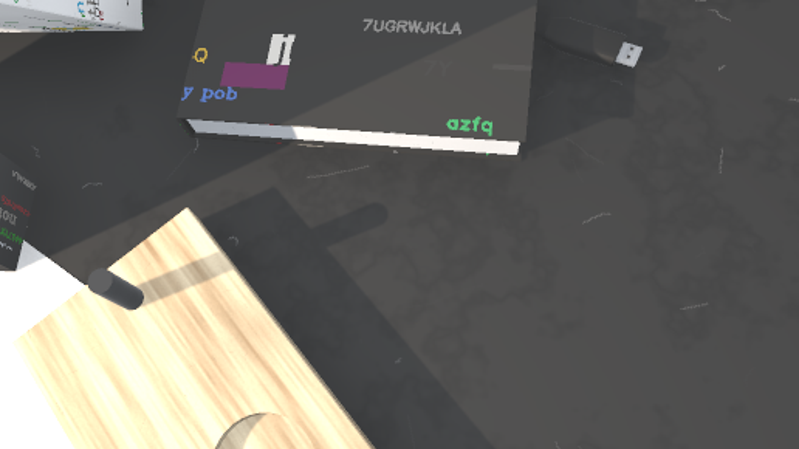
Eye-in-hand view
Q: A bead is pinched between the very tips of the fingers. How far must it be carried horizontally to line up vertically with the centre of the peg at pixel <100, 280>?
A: 10cm
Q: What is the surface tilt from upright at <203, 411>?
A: 90°
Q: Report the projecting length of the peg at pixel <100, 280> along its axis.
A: 2cm
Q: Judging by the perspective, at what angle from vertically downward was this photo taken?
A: 21°
